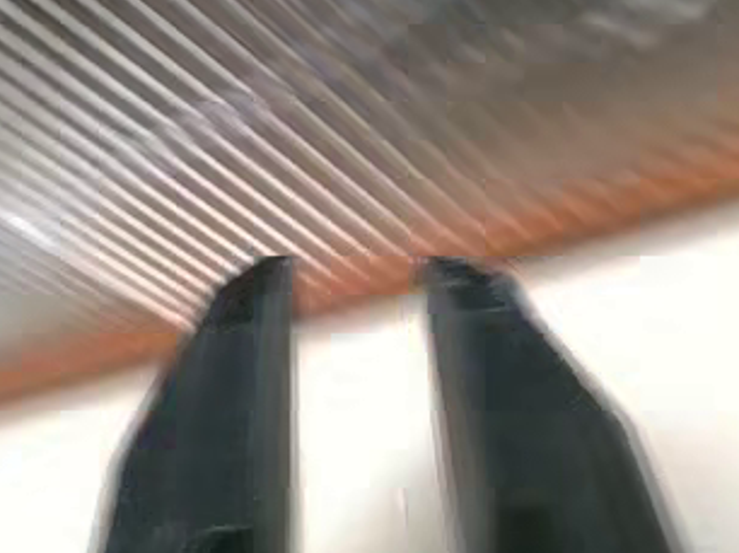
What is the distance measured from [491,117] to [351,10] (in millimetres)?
43

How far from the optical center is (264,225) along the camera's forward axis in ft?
0.860

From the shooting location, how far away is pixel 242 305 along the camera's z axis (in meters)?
0.094

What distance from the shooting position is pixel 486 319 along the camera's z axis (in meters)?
0.092

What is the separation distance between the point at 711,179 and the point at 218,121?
4.57 inches

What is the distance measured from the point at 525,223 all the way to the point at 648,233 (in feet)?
0.106

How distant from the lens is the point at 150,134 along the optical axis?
23.6 cm

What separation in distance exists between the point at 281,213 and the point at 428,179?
0.140 feet

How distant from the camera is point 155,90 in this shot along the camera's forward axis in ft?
0.735

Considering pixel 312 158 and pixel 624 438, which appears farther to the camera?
pixel 312 158

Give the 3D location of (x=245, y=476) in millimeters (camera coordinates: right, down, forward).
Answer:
(-10, 16, 74)

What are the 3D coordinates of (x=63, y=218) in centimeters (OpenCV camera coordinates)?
(-8.9, -1.7, 27.0)

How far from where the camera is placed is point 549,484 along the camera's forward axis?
0.076 meters

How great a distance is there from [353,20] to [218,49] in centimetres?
3.2

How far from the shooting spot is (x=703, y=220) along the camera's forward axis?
0.731 feet

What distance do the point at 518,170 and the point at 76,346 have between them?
0.576ft

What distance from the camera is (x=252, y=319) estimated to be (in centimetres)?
9.1

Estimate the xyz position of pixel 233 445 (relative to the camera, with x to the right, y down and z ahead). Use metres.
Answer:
(-0.011, 0.014, 0.077)

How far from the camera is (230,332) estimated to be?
8.9 cm

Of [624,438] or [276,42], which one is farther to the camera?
[276,42]
